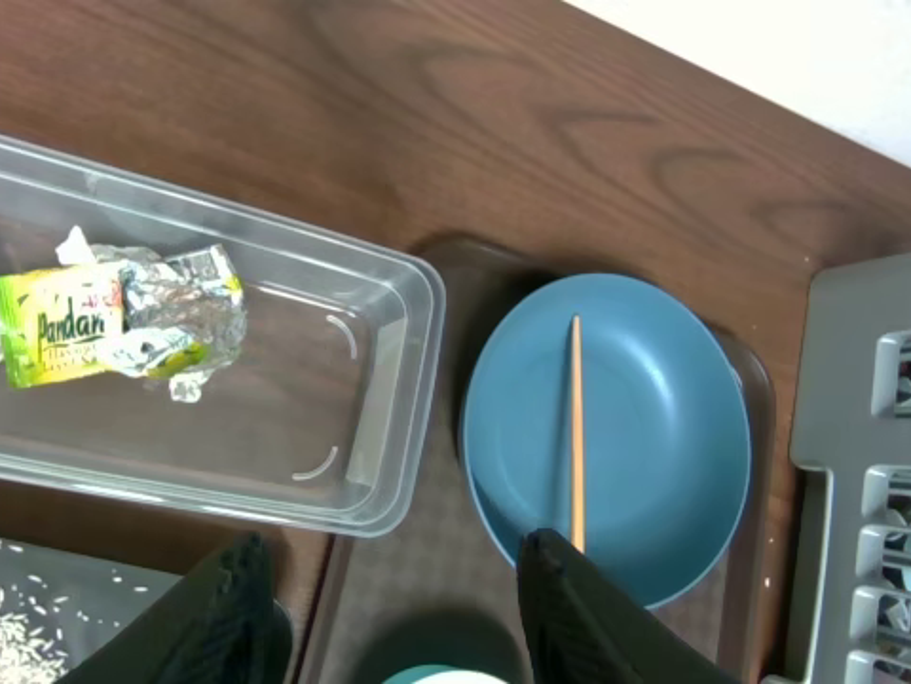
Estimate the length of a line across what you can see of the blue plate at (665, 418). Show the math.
Physical size ≈ 18.8 cm
Edges: (469, 387), (749, 478)
Size in the image = √((749 - 469)² + (478 - 387)²) = 294 px
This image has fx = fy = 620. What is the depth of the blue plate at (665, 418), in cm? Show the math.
Distance = focal length × physical size / size in the image = 620 × 18.8 / 294 = 39.6 cm
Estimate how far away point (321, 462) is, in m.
0.366
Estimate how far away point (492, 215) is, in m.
0.425
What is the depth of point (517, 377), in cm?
40.4
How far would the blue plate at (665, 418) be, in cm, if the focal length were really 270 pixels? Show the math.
Distance = focal length × physical size / size in the image = 270 × 18.8 / 294 = 17.3 cm
